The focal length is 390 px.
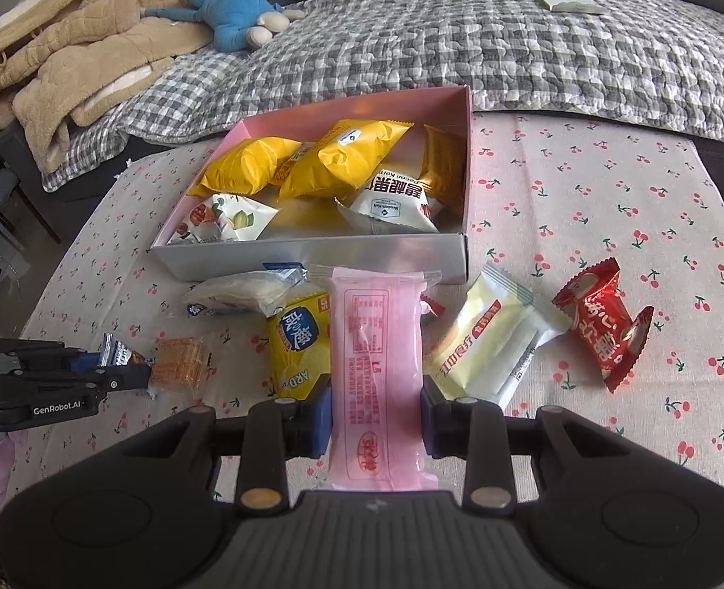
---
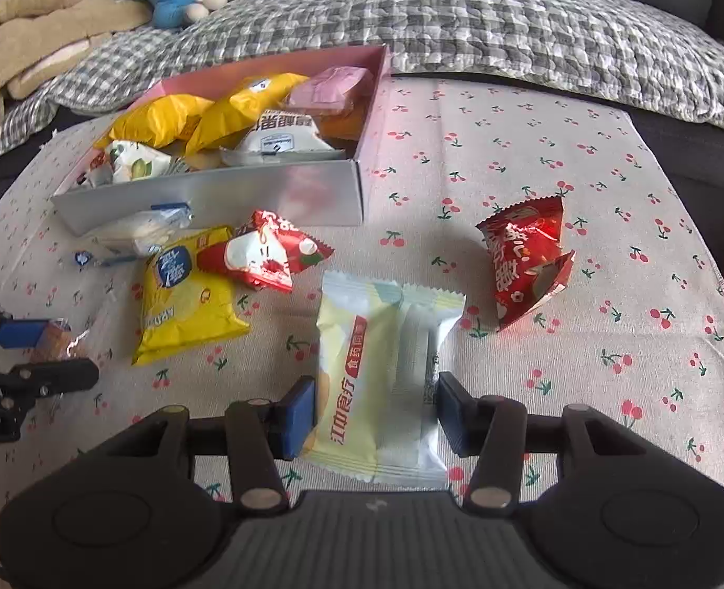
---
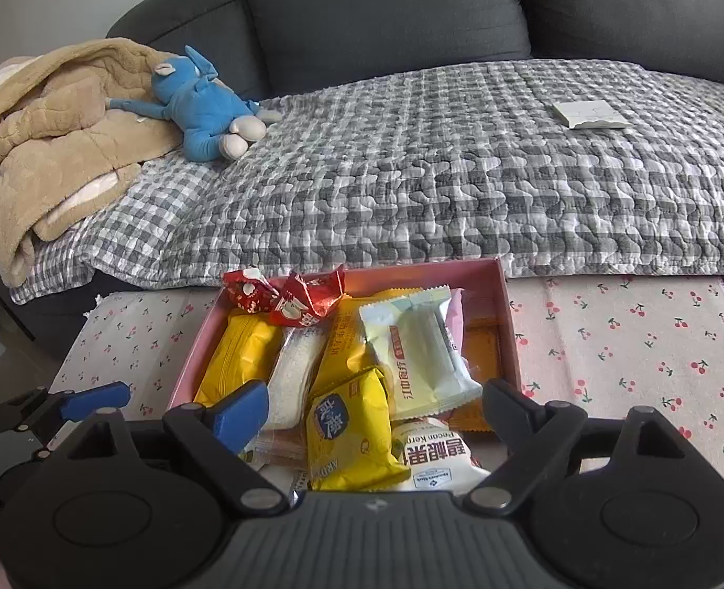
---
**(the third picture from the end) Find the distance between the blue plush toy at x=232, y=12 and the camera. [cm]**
60.9

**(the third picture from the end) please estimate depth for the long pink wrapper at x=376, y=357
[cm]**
12.7

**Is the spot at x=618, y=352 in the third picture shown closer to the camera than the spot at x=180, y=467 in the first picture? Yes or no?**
No

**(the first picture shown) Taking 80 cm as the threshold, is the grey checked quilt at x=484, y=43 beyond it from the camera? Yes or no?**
No

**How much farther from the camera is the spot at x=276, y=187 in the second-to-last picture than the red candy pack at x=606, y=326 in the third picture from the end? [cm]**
3.4

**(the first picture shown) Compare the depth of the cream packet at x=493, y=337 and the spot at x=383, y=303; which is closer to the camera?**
spot at x=383, y=303

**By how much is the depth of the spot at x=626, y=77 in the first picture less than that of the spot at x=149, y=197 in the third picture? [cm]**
26.2

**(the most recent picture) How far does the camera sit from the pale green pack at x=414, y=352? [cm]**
24.6

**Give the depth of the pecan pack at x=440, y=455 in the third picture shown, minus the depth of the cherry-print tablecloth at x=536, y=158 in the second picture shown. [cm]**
-6.0

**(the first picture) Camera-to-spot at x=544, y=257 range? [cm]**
24.6

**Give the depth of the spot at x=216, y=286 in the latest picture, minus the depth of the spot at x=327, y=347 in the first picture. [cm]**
19.3

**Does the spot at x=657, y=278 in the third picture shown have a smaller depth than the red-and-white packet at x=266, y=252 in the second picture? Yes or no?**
No

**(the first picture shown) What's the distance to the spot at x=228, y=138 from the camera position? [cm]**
38.2

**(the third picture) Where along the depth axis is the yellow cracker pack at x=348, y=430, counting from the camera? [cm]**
20.8

